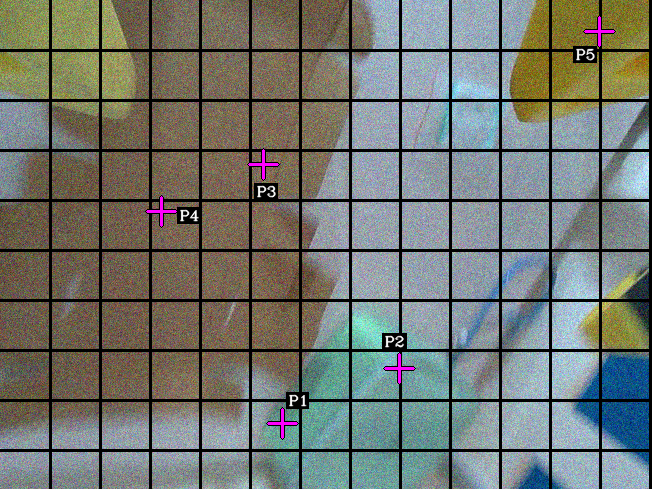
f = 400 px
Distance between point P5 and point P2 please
41.7 cm.

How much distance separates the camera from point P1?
49.6 cm.

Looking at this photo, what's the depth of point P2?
44.5 cm.

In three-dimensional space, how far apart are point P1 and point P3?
32.2 cm.

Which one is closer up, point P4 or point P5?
Point P5.

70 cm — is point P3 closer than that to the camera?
Yes.

